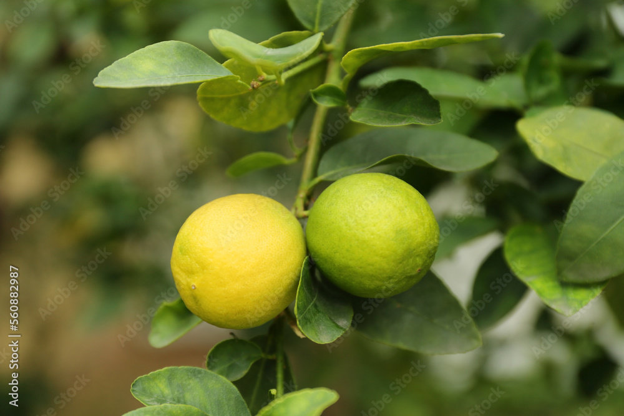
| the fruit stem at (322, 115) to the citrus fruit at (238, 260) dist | 7 centimetres |
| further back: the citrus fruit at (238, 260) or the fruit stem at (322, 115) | the fruit stem |
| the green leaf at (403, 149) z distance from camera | 24 centimetres |
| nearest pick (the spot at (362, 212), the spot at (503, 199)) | the spot at (362, 212) |
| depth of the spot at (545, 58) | 28 centimetres |
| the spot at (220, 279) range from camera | 21 centimetres |
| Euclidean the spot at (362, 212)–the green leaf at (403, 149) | 4 centimetres |
